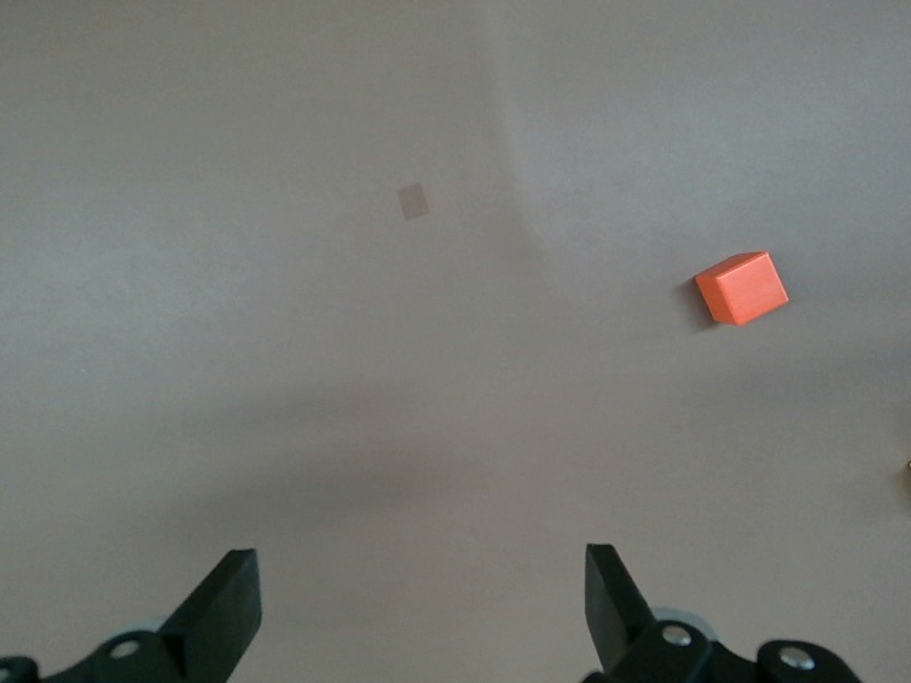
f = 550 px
- TCP vertical move in camera frame for the red block: up
- L/R of the red block w.r.t. gripper: right
